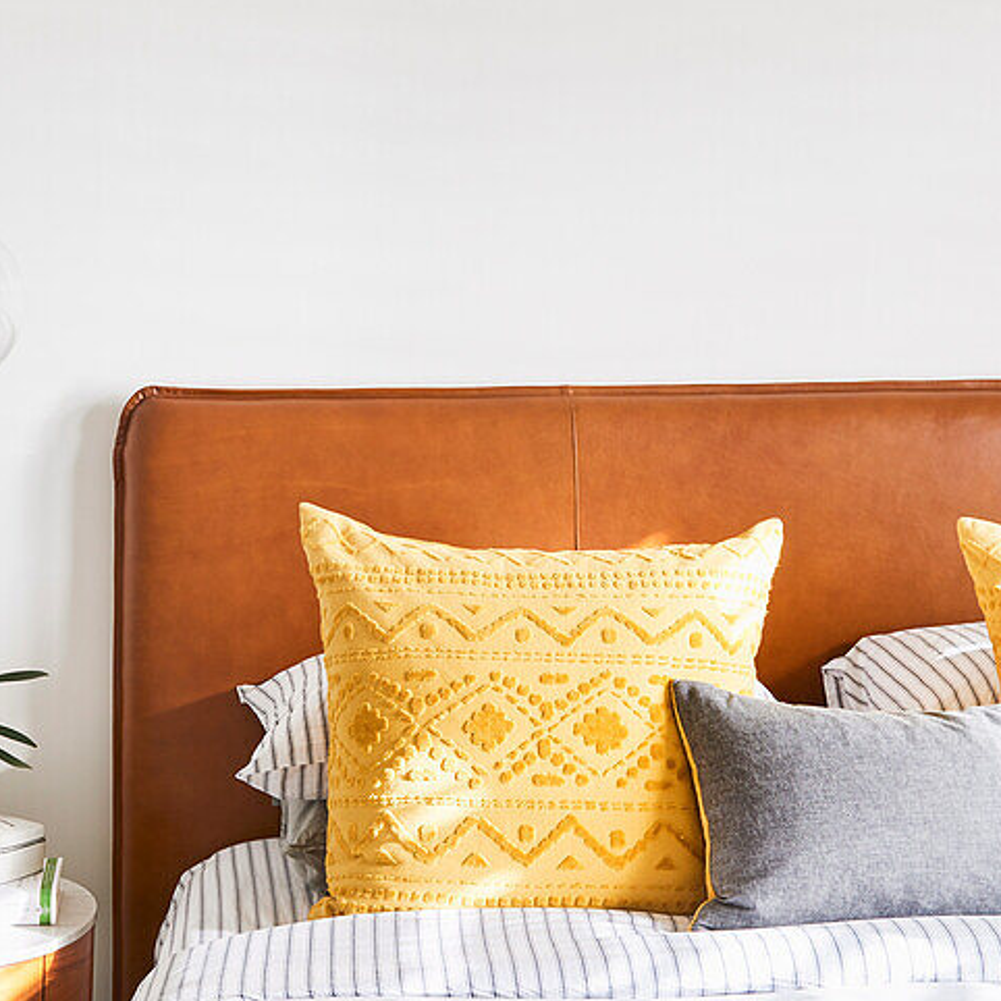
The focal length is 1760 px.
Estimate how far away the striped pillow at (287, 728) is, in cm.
237.9
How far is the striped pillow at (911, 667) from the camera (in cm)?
243.6
